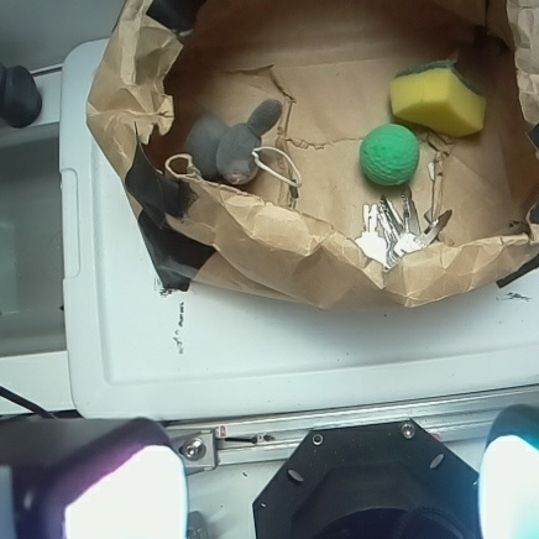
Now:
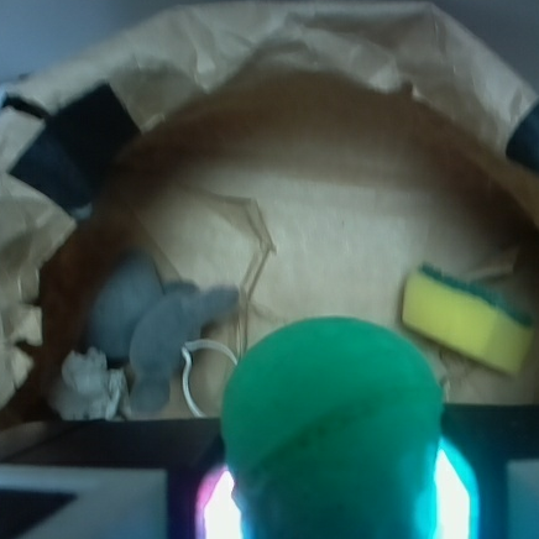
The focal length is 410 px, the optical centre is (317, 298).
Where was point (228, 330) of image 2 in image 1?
[276, 157]
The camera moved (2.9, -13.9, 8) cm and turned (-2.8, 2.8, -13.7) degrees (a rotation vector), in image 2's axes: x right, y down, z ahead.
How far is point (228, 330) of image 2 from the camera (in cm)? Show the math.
Match in image 1: (276, 157)
Lens distortion: small
With the camera's turn undone = (276, 157) rotated by (2.8, -2.8, 13.7) degrees = (293, 125)
Parallax in y = 125 - 330 = -205 px
Pixels from centre = 125 - 298 = -173 px
Depth = (focal length · move down - pixels from centre · move ahead) / parallax = (410 · (-13.9) - (-173) · 8) / (-205) = (-5699 - (-1384)) / (-205) = -4315 / (-205) = 21.0 cm
